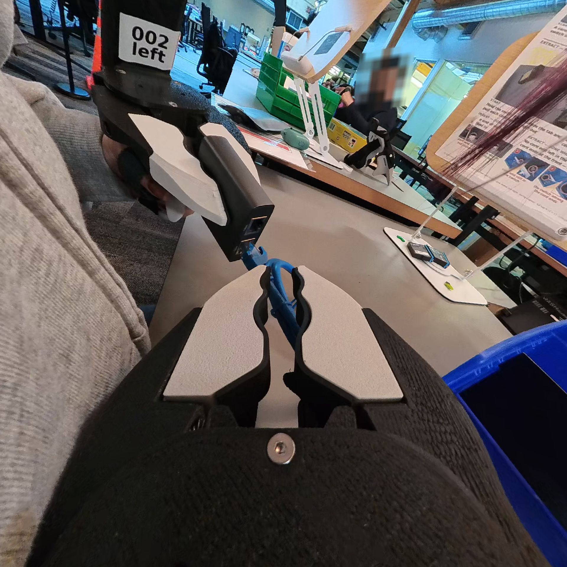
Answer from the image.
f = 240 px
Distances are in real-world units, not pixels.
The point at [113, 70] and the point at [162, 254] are 1126mm apart.
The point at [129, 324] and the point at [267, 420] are 105mm apart.
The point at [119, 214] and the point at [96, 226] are 157mm apart.
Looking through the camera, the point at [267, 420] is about 158mm away.
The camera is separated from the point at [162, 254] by 1183mm.
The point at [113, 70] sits 166mm from the camera.
